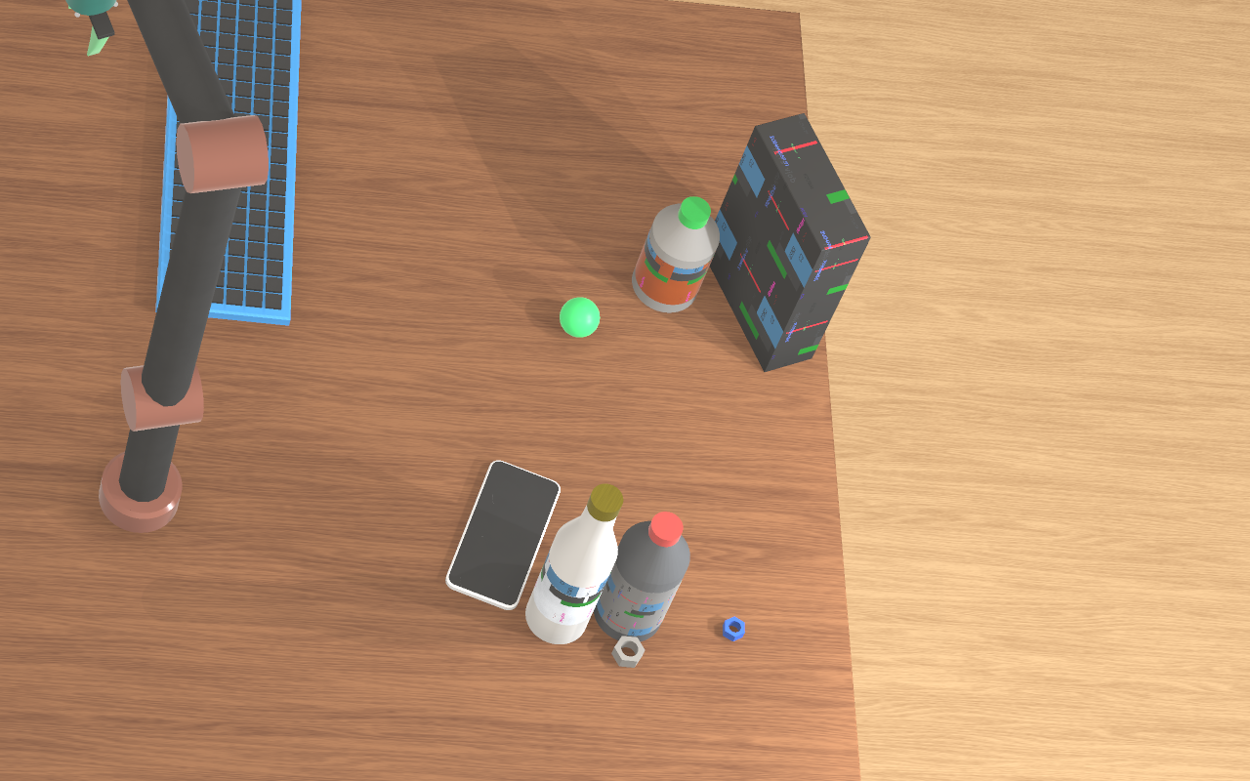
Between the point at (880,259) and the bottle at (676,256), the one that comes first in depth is the bottle at (676,256).
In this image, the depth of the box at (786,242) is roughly 3.85 metres.
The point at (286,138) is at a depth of 3.98 metres.
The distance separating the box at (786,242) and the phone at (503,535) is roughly 0.39 metres.
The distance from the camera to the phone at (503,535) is 3.81 metres.
